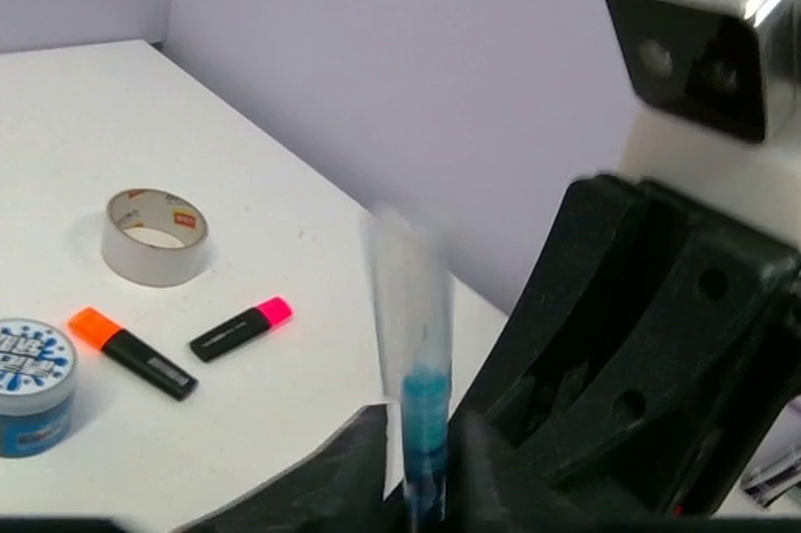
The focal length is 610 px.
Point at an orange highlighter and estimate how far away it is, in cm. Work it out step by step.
Location: (102, 334)
Endpoints: (75, 315), (190, 392)
Span in pixels = sqrt((190 - 75)**2 + (392 - 315)**2) = 138 px
Actual span ~ 10.8 cm
Distance from the camera = focal length * actual span / span in pixels = 610 * 10.8 / 138 = 47.7 cm
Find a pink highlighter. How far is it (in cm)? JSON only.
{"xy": [268, 315], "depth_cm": 57.2}
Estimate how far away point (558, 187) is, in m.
0.72
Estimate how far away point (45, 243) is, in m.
0.53
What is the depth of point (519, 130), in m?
0.71
